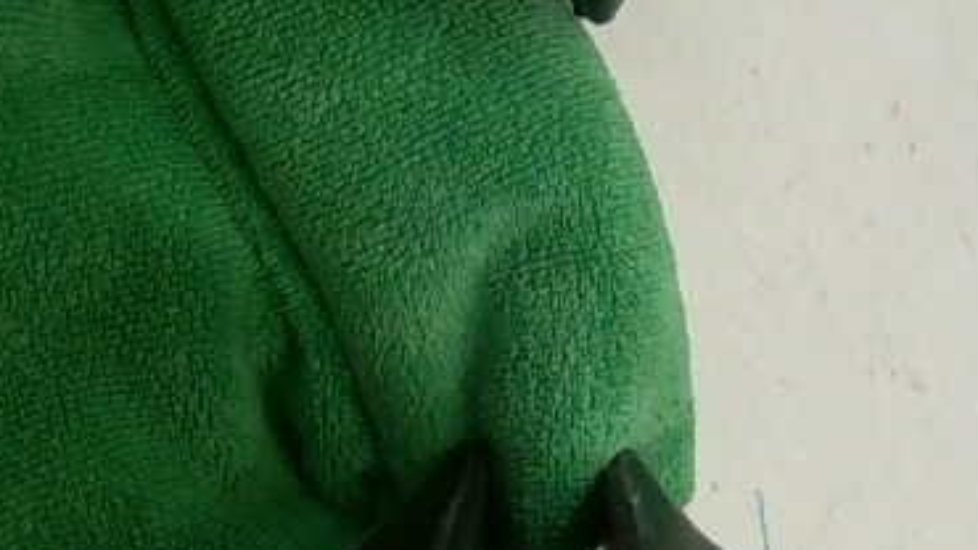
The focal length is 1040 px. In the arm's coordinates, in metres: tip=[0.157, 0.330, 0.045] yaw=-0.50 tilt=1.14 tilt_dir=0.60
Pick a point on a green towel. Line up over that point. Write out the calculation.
Green towel: pixel (170, 175)
Going straight down, the gripper lands at: (542, 474)
Offset right in the image ≈ -0.046 m
Offset up in the image ≈ 0.040 m
Image right, in the arm's axes = (cos(yaw), sin(yaw)) = (cos(-0.50), sin(-0.50)) = (0.878, -0.479)
Image up, in the arm's axes = (-sin(yaw), cos(yaw)) = (0.479, 0.878)
Move = offset right × image right + offset up × image up = -0.046 × (0.878, -0.479) + 0.040 × (0.479, 0.878) = (-0.021, 0.057) m
New position = tip + move = (0.157, 0.330) + (-0.021, 0.057) = (0.136, 0.387) m
Distance to move = √((-0.021)² + 0.057²) = 0.061 m
Already lined up (within 0.02 m)? 0.061 ≥ 0.02, so no
